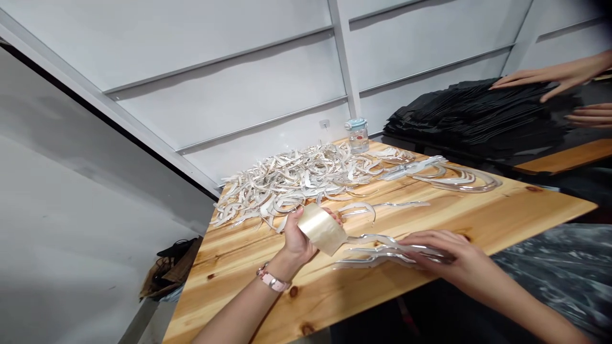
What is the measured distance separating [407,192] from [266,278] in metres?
0.39

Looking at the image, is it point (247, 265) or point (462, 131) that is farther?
point (462, 131)

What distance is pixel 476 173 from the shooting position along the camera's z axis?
0.37 metres

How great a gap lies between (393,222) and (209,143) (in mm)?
827

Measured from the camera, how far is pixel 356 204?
386mm

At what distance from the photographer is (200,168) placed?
79.0 cm

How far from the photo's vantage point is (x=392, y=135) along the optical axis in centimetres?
80.0

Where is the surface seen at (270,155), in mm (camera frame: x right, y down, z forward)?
(-205, -125, 831)

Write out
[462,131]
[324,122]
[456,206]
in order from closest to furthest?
1. [456,206]
2. [462,131]
3. [324,122]

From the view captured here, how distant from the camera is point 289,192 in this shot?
20.31 inches

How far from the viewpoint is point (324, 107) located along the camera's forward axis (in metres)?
0.74

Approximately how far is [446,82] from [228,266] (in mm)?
1362

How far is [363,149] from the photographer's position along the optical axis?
2.203 feet

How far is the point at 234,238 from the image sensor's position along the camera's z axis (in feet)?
1.35

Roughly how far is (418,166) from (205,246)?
2.260 feet

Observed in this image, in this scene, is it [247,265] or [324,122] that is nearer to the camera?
[247,265]

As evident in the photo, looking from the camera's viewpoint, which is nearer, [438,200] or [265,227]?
[438,200]

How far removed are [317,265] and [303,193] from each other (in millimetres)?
237

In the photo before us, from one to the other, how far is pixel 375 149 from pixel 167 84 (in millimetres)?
847

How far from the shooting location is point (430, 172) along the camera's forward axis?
0.42 m

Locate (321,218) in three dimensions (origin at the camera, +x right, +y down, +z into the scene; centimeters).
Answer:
(2.6, 11.1, 27.2)

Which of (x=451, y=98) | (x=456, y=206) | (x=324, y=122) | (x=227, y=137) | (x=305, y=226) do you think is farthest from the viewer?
(x=324, y=122)

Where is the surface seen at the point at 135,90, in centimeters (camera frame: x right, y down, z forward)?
(-61.3, -39.3, 53.8)
